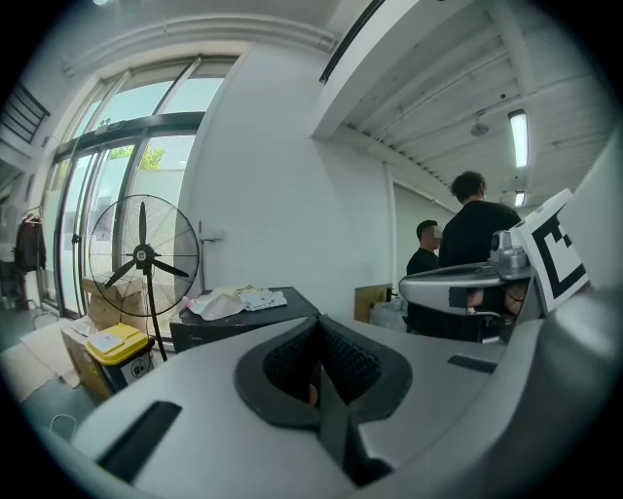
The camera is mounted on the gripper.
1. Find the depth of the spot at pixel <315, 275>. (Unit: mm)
1378 millimeters
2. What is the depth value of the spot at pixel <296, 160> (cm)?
130.7 centimeters
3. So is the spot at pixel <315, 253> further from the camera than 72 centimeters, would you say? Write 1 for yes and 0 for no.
1
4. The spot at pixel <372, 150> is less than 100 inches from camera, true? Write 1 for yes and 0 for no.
1
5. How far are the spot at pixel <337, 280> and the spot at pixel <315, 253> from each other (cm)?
36.4 centimeters
